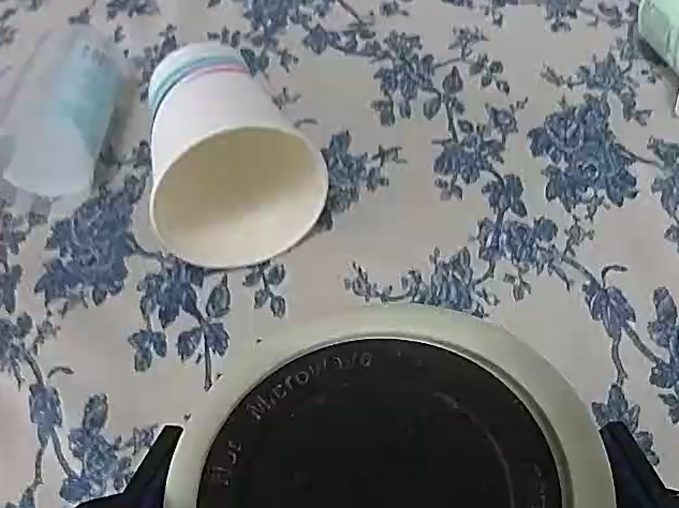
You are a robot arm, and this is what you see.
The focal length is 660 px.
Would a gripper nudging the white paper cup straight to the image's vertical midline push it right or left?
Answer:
right
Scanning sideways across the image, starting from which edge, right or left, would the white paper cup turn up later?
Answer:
right
